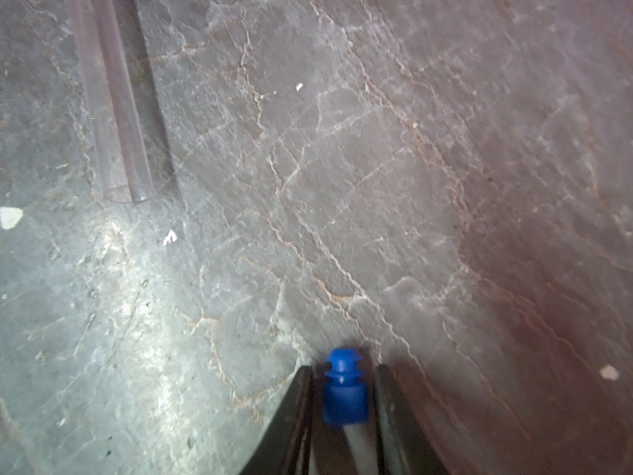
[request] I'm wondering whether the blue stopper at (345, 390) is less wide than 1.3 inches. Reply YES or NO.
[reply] YES.
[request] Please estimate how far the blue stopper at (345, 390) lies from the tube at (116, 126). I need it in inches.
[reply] About 5.1 inches.
